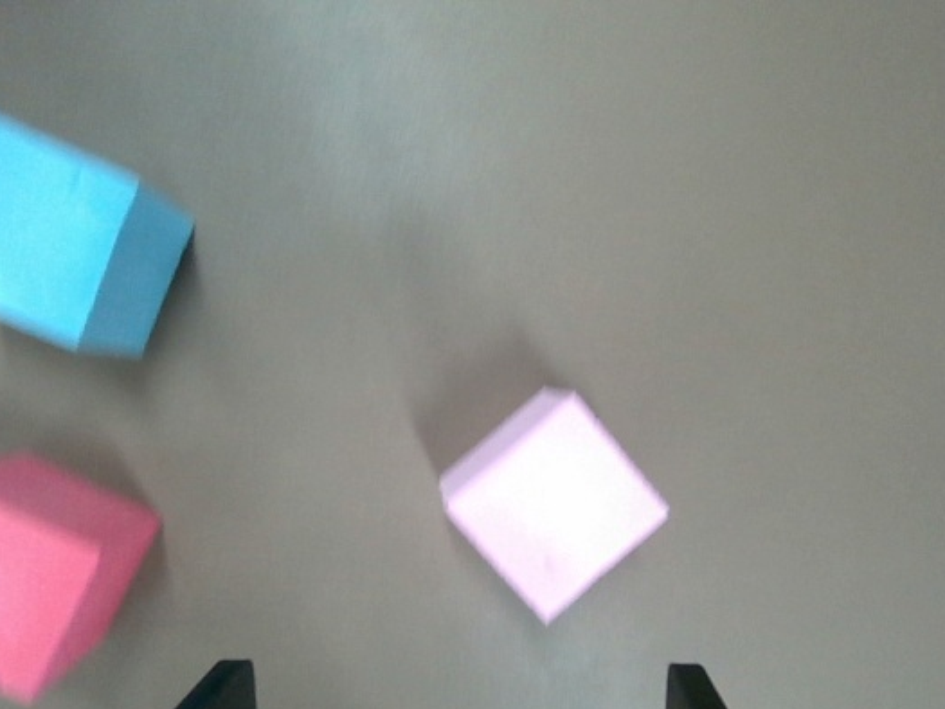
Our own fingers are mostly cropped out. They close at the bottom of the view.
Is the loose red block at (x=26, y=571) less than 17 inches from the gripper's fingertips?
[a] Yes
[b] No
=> a
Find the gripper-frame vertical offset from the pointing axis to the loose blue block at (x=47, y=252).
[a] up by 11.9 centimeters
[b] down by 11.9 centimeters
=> a
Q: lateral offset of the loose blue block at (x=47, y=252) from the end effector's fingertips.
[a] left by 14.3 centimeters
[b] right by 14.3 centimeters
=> a
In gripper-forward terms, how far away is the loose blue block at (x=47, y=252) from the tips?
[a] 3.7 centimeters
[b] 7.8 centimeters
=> b
